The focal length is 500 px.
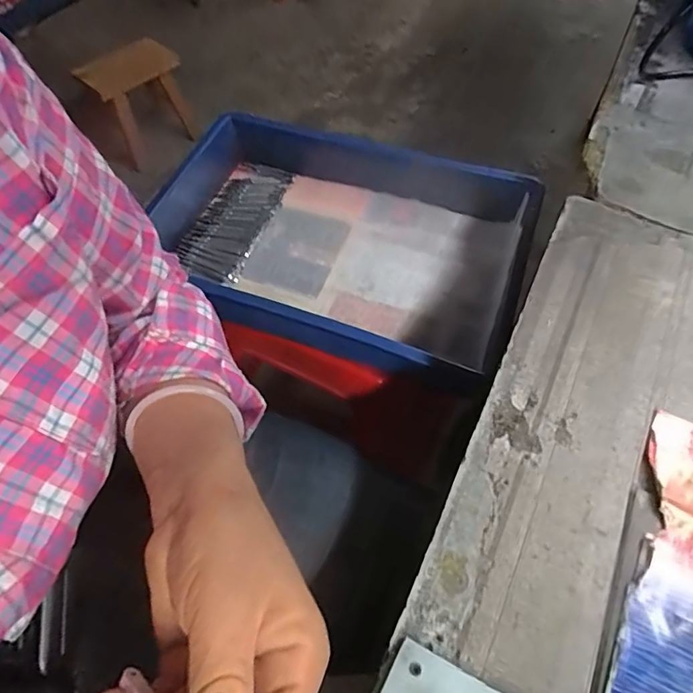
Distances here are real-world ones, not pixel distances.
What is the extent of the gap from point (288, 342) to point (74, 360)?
1.120 feet

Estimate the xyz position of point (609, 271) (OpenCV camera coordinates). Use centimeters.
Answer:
(21.7, -6.2, 41.3)

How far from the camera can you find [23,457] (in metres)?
0.22

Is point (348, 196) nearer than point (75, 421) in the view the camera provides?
No

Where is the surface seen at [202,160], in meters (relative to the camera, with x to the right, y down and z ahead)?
(-0.196, -0.253, 0.679)

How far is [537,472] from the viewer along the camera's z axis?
1.062 ft

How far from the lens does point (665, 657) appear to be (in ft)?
0.89

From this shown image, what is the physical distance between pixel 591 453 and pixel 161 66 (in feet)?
4.29

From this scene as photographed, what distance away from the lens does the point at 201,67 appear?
1.77 meters

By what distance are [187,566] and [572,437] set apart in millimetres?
258

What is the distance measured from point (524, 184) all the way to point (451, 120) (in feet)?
3.29

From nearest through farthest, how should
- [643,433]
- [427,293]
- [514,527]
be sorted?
[514,527], [643,433], [427,293]

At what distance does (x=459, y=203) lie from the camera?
640 mm

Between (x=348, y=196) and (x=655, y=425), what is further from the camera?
(x=348, y=196)

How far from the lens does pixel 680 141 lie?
493 millimetres

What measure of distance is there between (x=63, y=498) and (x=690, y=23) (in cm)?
73.5

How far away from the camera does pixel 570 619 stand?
0.923 feet

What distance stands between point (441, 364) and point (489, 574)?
0.726 ft

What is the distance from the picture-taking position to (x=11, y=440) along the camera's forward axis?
0.696 ft

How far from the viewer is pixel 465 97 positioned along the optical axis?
4.757ft

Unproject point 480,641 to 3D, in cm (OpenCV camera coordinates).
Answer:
(7.4, 16.3, 27.6)

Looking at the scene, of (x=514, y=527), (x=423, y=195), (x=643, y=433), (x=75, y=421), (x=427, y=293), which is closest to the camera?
(x=75, y=421)
